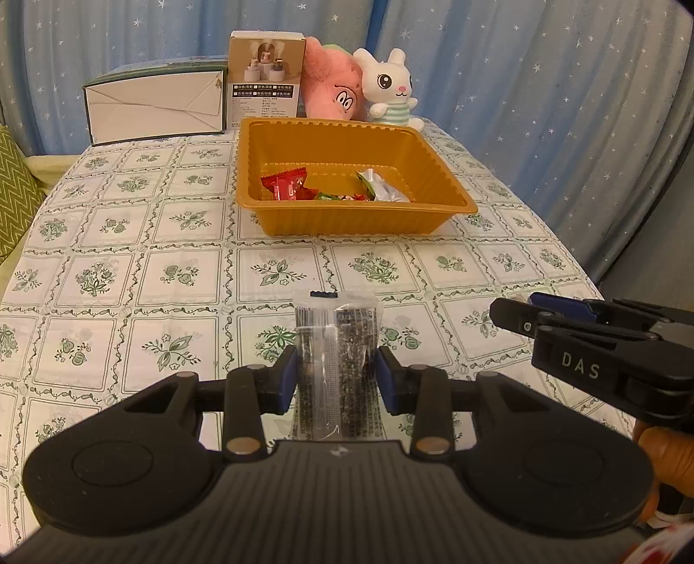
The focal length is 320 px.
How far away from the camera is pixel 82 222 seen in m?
0.313

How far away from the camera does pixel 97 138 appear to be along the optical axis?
43.4cm

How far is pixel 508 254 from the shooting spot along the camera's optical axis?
1.337 feet

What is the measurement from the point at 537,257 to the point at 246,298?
40.3 cm

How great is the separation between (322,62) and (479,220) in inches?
15.47

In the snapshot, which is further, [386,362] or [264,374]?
[386,362]

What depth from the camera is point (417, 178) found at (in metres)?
0.450

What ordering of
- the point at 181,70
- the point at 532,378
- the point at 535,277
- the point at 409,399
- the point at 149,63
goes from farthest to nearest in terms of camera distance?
the point at 149,63 → the point at 181,70 → the point at 535,277 → the point at 532,378 → the point at 409,399

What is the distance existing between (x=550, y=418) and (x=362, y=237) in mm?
323

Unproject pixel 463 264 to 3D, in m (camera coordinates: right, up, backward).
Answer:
(0.150, 0.012, -0.372)

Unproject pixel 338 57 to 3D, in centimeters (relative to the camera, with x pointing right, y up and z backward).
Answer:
(0.0, 41.2, -51.6)

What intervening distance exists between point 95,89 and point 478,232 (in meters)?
0.678

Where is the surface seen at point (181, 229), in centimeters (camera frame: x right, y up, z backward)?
(-17.8, 5.1, -33.6)

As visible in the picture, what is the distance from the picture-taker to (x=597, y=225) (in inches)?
36.57

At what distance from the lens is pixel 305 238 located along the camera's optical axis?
35.8 centimetres

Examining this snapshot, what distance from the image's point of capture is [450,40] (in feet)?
2.117

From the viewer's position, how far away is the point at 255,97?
50.4 centimetres

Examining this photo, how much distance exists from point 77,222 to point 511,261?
57.8cm

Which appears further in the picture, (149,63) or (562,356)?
(149,63)

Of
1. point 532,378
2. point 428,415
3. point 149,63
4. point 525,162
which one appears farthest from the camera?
point 525,162

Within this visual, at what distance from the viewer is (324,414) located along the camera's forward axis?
0.444 ft

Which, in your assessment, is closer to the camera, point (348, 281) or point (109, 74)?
point (348, 281)

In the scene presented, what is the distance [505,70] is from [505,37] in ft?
0.341
